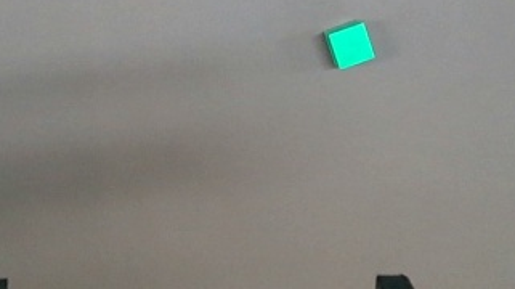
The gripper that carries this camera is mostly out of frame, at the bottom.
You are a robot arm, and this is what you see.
> Give me the in-plane correction for aiming the gripper at the green cube located at column 350, row 44. Roughly is fine.
Right: 12 centimeters / up: 3 centimeters.
> After going 80 centimeters forward, am I still short of the green cube located at column 350, row 44? Return a boolean.
False
